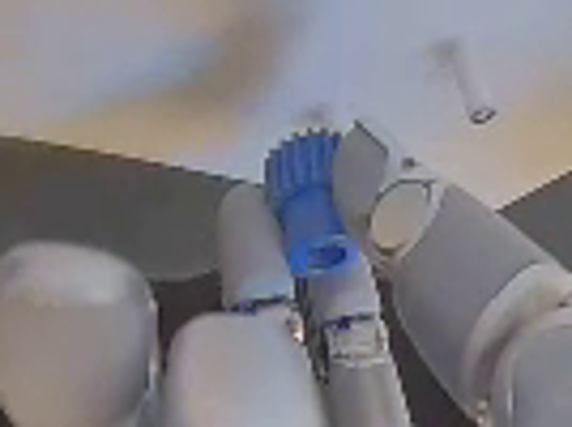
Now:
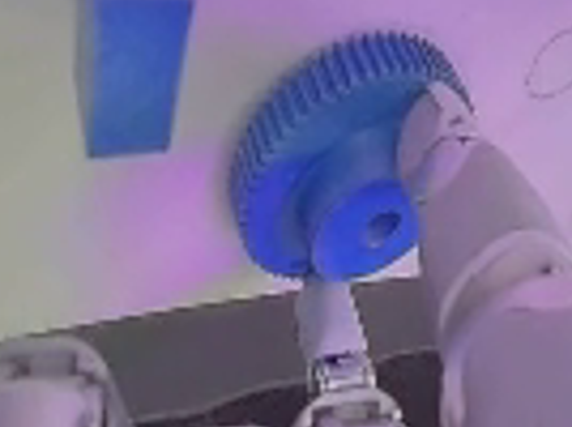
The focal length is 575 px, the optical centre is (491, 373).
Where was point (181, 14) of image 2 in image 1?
moved
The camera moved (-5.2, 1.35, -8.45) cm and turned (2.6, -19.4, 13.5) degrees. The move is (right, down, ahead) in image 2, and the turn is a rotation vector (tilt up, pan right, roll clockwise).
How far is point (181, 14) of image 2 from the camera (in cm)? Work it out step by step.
In image 1: it moved, so can't triangulate
Depth by eye ≈ 5.8 cm
